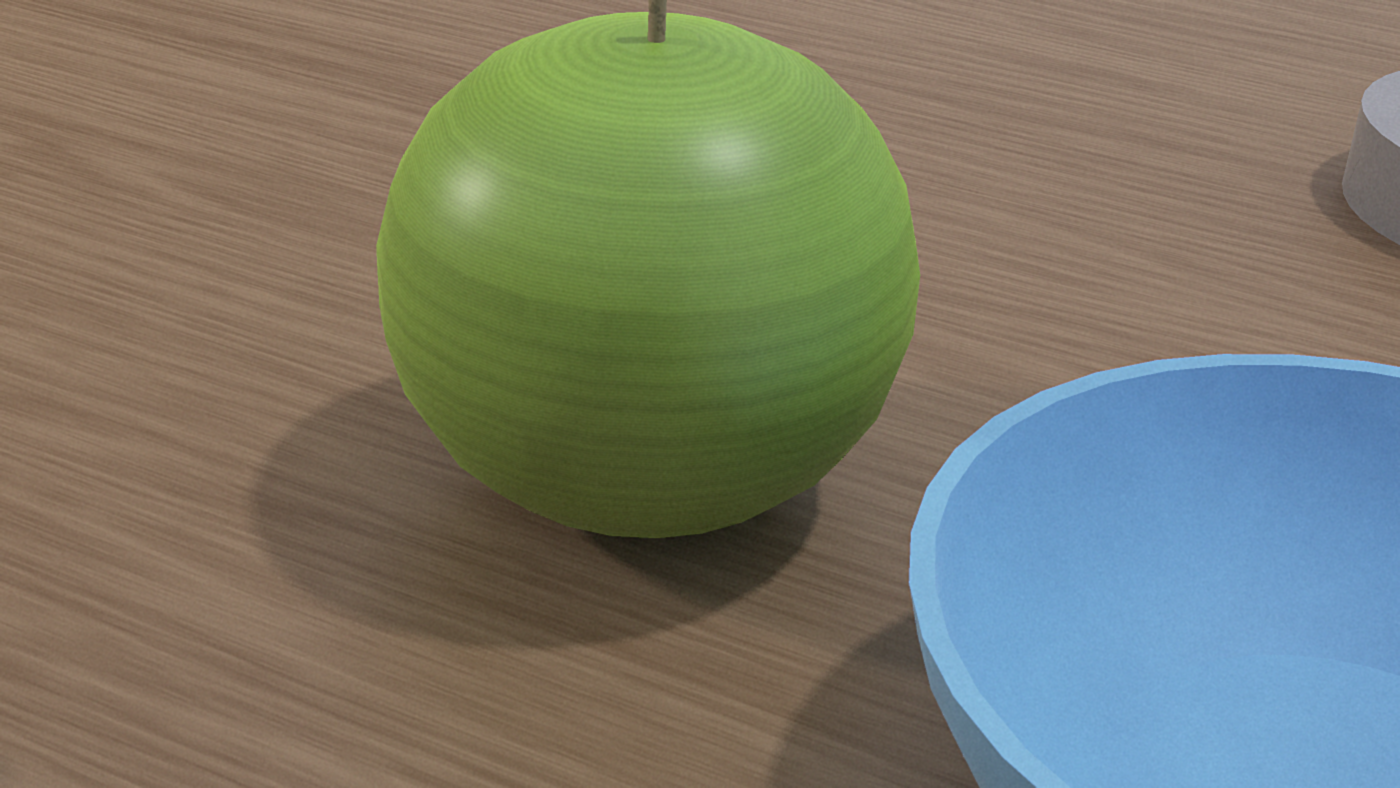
Which lies at the greater depth: the spot at x=289, y=102 or the spot at x=973, y=783?

The spot at x=289, y=102.

Not the pixel distance, the real one: how far is the spot at x=1011, y=528 from the spot at x=289, y=102?

0.230 m

whats closer to the camera the spot at x=98, y=760 or the spot at x=759, y=524

The spot at x=98, y=760 is the nearer one.

How much distance separates the camera from the spot at x=1011, y=528?

About 0.259 m from the camera.

